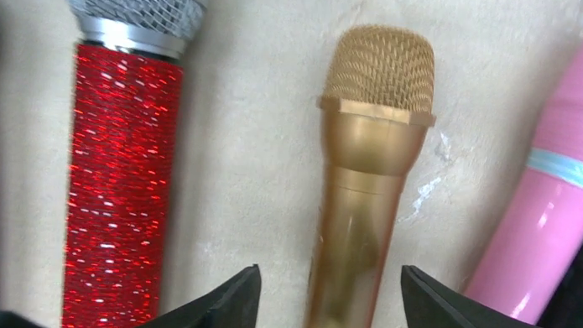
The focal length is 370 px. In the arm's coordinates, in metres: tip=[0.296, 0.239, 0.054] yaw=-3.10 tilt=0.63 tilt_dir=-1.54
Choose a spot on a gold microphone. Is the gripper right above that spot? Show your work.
Gold microphone: pixel (369, 187)
Where the gripper would land: (331, 269)
Gap right in the image ≈ 0.015 m
Gap up in the image ≈ 0.034 m
Image right, in the arm's axes = (cos(yaw), sin(yaw)) = (cos(-3.10), sin(-3.10)) = (-0.999, -0.042)
Image up, in the arm's axes = (-sin(yaw), cos(yaw)) = (0.042, -0.999)
Move = gap right * image right + gap up * image up = 0.015 * (-0.999, -0.042) + 0.034 * (0.042, -0.999) = (-0.014, -0.035) m
New position = tip + move = (0.296, 0.239) + (-0.014, -0.035) = (0.282, 0.204) m
Length of the move = sqrt((-0.014)^2 + (-0.035)^2) = 0.038 m
Lined up (within 0.02 m)? 0.038 >= 0.02, so no
